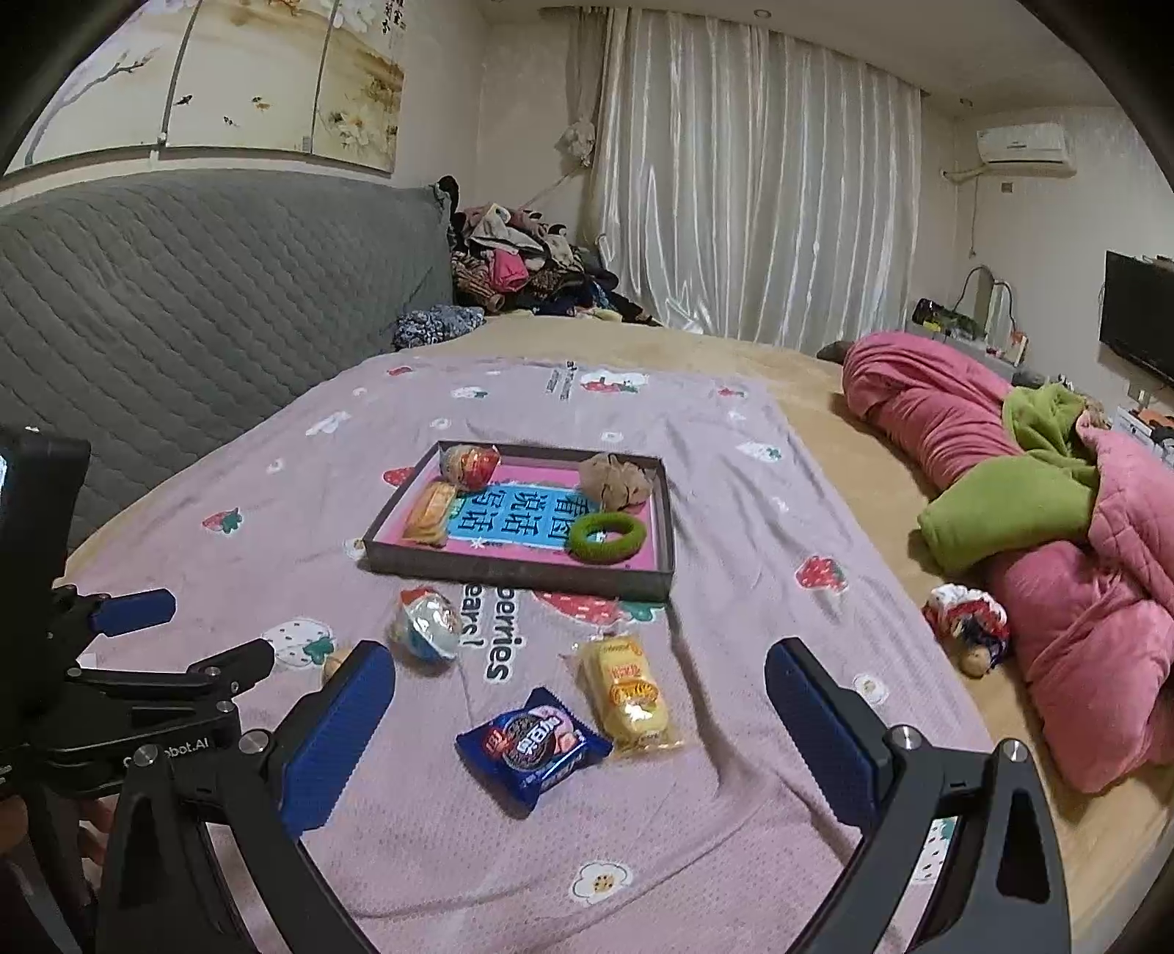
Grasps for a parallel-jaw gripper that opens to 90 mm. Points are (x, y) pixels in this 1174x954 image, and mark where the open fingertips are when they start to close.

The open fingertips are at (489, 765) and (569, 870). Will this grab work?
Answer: No

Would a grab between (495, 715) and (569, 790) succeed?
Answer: Yes

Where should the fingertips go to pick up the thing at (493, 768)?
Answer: [[475, 785], [583, 713]]

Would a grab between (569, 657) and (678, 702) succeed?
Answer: Yes

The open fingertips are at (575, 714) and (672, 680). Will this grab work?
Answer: Yes

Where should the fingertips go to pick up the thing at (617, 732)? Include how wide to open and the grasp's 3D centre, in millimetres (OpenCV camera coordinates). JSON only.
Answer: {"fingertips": [[580, 706], [664, 682]], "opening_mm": 64, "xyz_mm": [29, 128, 299]}

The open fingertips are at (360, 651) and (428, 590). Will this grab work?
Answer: No

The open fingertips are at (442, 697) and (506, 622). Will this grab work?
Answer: No

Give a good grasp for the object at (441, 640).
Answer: [[382, 646], [474, 625]]

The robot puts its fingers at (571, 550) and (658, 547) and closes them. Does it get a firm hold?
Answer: No

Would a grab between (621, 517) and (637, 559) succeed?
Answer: No

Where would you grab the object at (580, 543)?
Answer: [[564, 534], [649, 539]]

